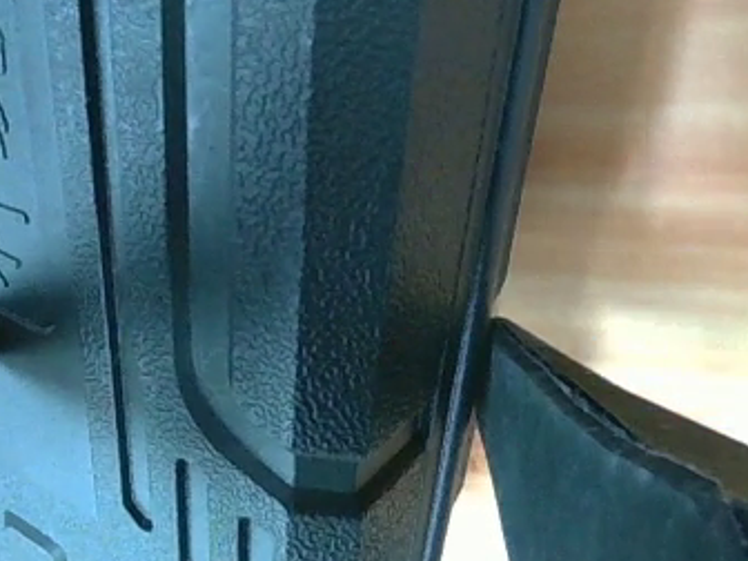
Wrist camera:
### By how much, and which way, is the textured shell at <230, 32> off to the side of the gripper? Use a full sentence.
To be in line with the textured shell at <230, 32>, the fingertips should slide 0.3 centimeters to the right.

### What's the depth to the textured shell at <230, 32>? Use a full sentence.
The picture puts the textured shell at <230, 32> at a depth of 9.2 centimeters.

